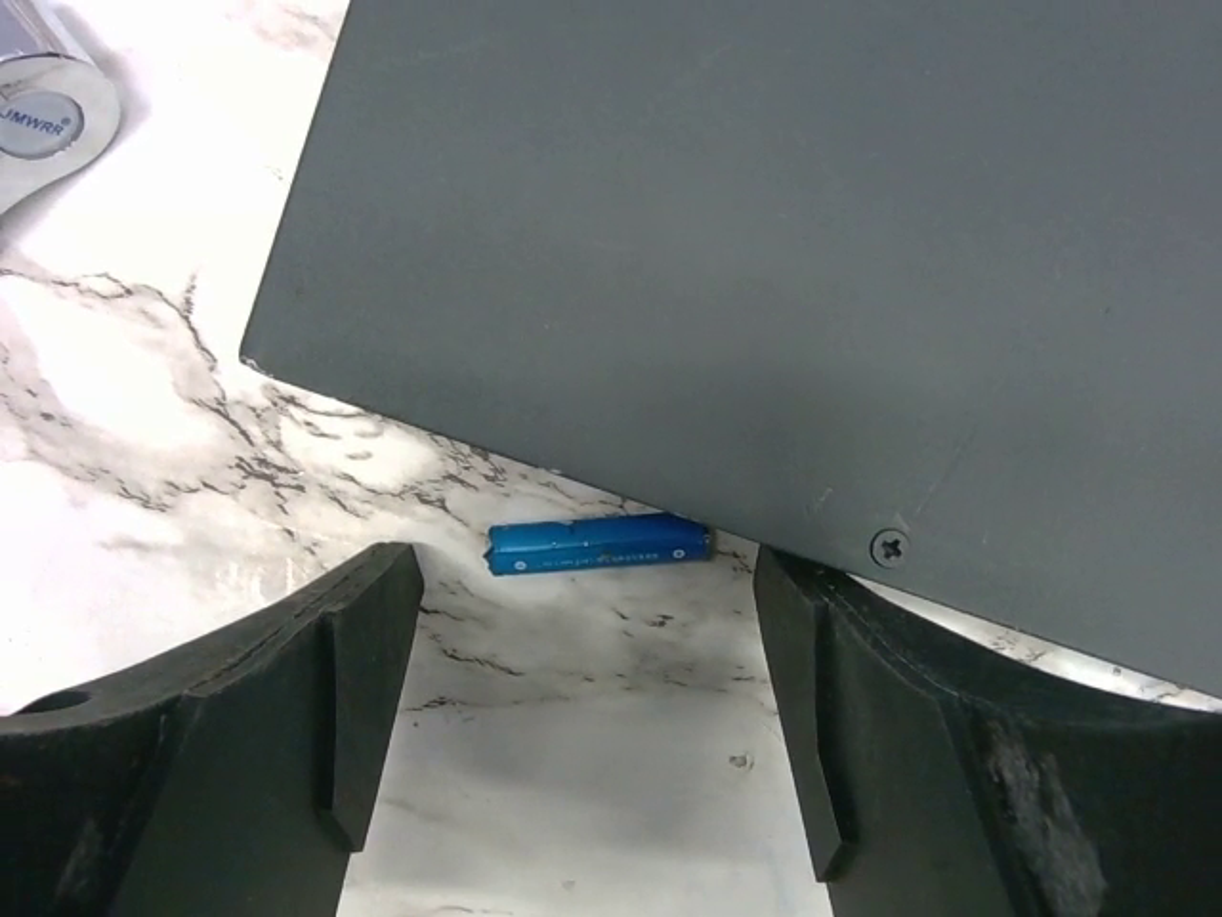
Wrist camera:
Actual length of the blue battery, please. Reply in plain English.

I make the blue battery about 4.4 centimeters.

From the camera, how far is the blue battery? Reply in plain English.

The depth is 14.7 centimeters.

